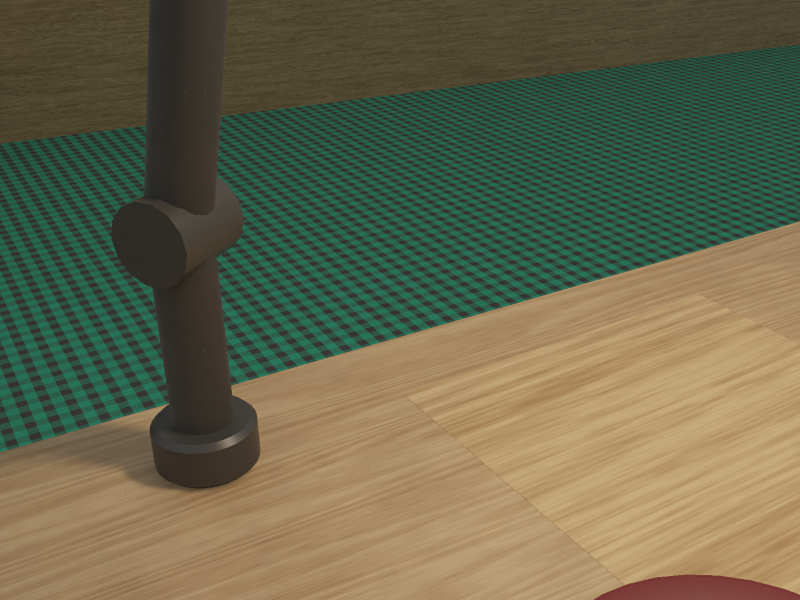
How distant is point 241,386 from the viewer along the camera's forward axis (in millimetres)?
784

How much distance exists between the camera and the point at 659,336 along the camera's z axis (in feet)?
2.766

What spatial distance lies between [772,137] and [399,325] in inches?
70.99

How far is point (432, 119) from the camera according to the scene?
3.613 meters

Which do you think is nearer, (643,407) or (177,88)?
(177,88)

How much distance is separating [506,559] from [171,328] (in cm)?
25.2

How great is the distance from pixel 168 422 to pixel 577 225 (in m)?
2.133

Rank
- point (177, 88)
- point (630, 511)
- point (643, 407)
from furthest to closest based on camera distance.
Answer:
1. point (643, 407)
2. point (630, 511)
3. point (177, 88)

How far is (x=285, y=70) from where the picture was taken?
3.724 metres

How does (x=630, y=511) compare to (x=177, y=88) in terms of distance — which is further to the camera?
(x=630, y=511)

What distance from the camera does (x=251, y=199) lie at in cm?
291.8

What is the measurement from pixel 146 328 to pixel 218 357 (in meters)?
1.624

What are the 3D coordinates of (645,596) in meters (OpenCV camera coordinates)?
(0.136, 0.164, 0.552)

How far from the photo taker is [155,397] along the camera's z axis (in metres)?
1.951

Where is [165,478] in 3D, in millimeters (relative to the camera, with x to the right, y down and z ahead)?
(-158, 120, 671)

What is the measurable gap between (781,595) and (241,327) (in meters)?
1.751

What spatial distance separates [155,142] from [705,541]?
0.407 meters

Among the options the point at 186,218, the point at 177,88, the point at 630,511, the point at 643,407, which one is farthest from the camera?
the point at 643,407

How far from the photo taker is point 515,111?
12.088 feet

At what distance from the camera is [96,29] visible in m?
3.416

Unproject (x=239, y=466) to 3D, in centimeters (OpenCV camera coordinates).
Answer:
(-10.8, 11.2, 66.9)

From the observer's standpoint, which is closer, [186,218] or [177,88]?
[177,88]

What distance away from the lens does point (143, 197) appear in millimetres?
591
